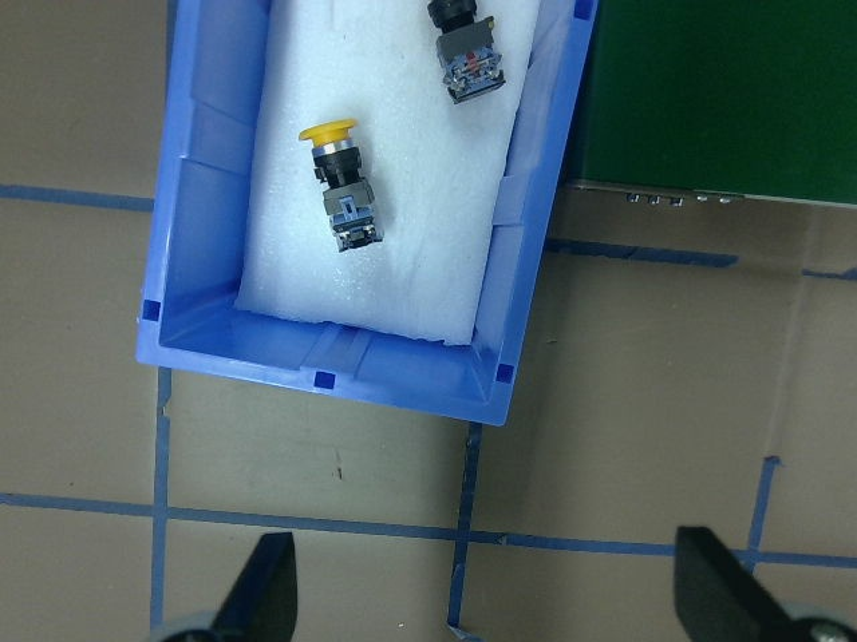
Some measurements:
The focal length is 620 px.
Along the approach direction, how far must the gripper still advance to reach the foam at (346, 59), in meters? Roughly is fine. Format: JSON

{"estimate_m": 0.26}

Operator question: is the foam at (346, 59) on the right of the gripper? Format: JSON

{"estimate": false}

